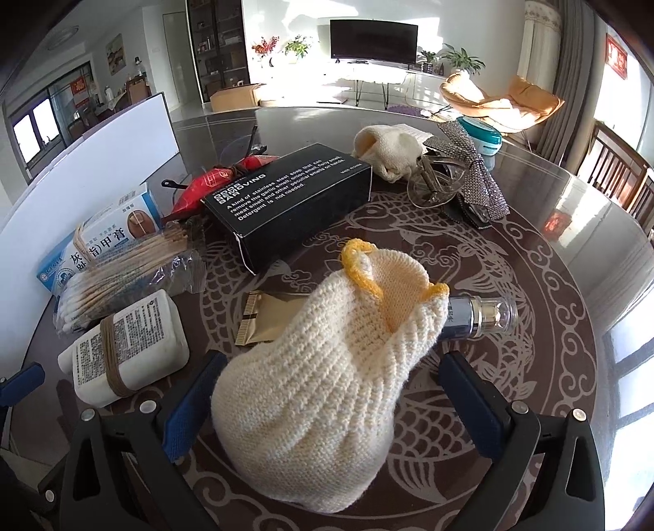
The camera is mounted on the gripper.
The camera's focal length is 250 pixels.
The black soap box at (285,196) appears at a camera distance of 5.4 in.
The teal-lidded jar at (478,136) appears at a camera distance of 9.4 in.
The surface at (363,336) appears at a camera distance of 3.1 in.
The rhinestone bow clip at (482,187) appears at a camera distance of 5.5 in.
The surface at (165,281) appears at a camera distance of 5.7 in.
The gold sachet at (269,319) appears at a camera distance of 5.0 in.
